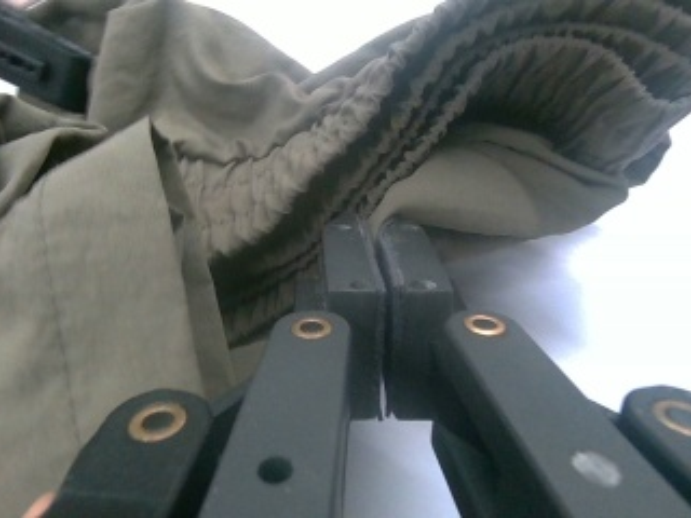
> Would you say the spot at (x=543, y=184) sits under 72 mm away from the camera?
No.
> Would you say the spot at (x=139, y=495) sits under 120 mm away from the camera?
Yes.
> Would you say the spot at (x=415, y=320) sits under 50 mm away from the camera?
No.
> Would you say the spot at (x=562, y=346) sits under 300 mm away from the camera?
Yes.
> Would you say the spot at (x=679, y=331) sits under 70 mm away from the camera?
No.
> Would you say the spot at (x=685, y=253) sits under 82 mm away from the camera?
No.
